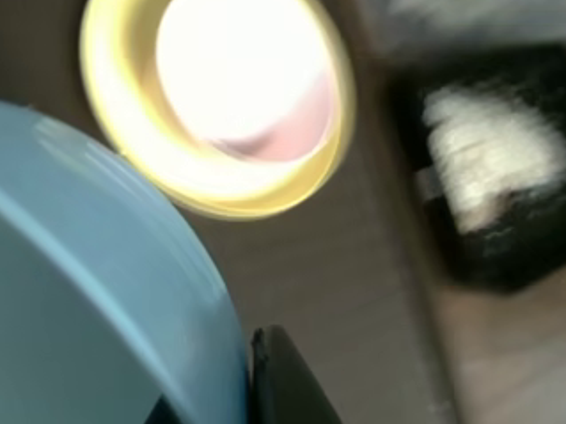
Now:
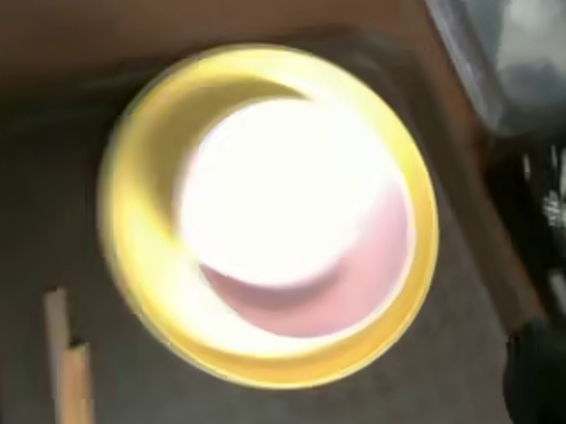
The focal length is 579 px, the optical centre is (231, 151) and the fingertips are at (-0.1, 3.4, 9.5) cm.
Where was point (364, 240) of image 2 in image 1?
[294, 115]
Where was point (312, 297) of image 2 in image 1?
[249, 152]
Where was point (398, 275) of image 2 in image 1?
[320, 138]
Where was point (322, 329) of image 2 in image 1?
[259, 173]
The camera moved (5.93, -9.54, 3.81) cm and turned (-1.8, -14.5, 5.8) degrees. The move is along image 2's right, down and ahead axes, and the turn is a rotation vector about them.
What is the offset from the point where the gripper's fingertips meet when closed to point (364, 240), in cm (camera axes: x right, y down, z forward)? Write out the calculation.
Match in image 1: (294, 115)
Lens distortion: small
Corrected for the turn = (294, 115) rotated by (1.8, 14.5, -5.8) degrees = (445, 79)
Parallax in y = 79 - 240 = -161 px
Pixels from centre = 79 - 151 = -72 px
Depth = (focal length * move down - pixels from centre * move ahead) / parallax = (579 * (-9.54) - (-72) * 3.81) / (-161) = (-5523.66 - (-274.32)) / (-161) = -5249.34 / (-161) = 32.6 cm
Right of the camera = (x - centre x) * depth / focal length = (364 - 231) * 32.6 / 579 = 7.5 cm
Down from the camera = (y - centre y) * depth / focal length = (240 - 151) * 32.6 / 579 = 5.0 cm
Offset = (right, down, depth) - fingertips = (7.5, 5.0, 32.6) - (-0.1, 3.4, 9.5) = (7.6, 1.6, 23.1) cm
Between the fingers? no
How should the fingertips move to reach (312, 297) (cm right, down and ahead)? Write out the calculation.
Match in image 1: (249, 152)
Lens distortion: small
Corrected for the turn = (249, 152) rotated by (1.8, 14.5, -5.8) degrees = (399, 124)
Parallax in y = 124 - 297 = -173 px
Pixels from centre = 124 - 151 = -27 px
Depth = (focal length * move down - pixels from centre * move ahead) / parallax = (579 * (-9.54) - (-27) * 3.81) / (-173) = (-5523.66 - (-102.87)) / (-173) = -5420.79 / (-173) = 31.3 cm
Right of the camera = (x - centre x) * depth / focal length = (312 - 231) * 31.3 / 579 = 4.4 cm
Down from the camera = (y - centre y) * depth / focal length = (297 - 151) * 31.3 / 579 = 7.9 cm
Offset = (right, down, depth) - fingertips = (4.4, 7.9, 31.3) - (-0.1, 3.4, 9.5) = (4.5, 4.5, 21.8) cm
Between the fingers? no
